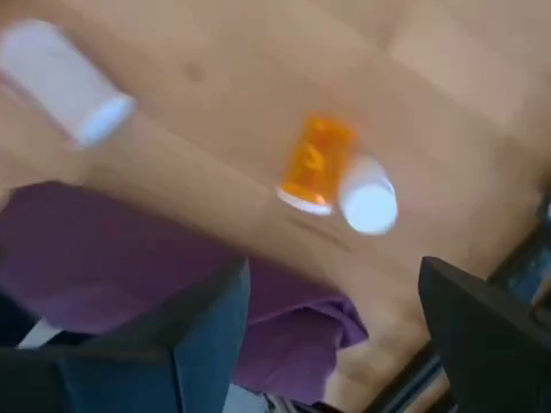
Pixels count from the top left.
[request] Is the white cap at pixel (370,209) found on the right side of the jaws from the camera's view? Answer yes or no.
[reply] yes
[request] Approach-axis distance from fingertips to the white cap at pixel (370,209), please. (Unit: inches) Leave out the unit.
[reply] 4.8
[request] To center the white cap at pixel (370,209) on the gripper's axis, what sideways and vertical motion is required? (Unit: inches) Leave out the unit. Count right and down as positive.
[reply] 1.2, 1.1
